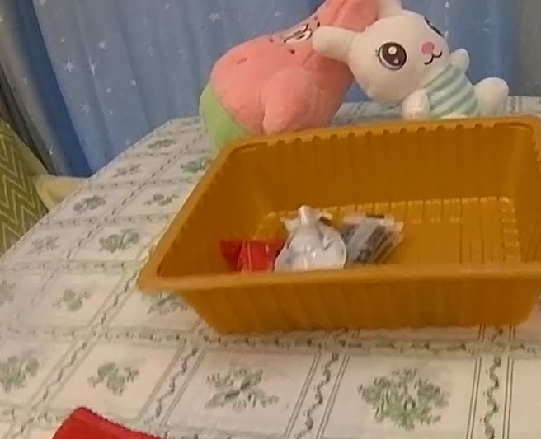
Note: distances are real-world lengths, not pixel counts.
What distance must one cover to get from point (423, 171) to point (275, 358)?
21.0cm

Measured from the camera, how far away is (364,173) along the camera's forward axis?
51.3cm

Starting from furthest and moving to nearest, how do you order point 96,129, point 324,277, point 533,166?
point 96,129 → point 533,166 → point 324,277

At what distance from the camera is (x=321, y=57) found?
24.26 inches

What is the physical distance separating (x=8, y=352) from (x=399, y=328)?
0.315 m

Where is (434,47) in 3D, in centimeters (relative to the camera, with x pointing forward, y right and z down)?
(59.3, 15.5, -17.8)

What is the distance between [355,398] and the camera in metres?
0.334

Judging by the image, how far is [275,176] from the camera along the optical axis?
537 millimetres

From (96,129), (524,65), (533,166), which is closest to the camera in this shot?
(533,166)

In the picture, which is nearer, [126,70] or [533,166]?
[533,166]

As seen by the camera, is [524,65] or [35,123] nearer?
[524,65]

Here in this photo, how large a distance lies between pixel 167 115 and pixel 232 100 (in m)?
0.687

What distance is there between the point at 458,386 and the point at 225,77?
16.51 inches

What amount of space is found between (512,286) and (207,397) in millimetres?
194

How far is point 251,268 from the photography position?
0.423 metres

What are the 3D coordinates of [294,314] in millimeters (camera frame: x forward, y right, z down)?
(386, 15, 59)

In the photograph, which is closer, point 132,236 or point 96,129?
point 132,236

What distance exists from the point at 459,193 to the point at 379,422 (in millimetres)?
244

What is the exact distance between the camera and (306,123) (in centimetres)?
56.5

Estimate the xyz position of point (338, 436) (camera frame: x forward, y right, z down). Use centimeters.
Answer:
(31.2, 3.4, 11.5)

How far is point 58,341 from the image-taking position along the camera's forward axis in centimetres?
46.5

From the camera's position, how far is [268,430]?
32.9 cm

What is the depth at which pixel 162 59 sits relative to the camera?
119.9cm
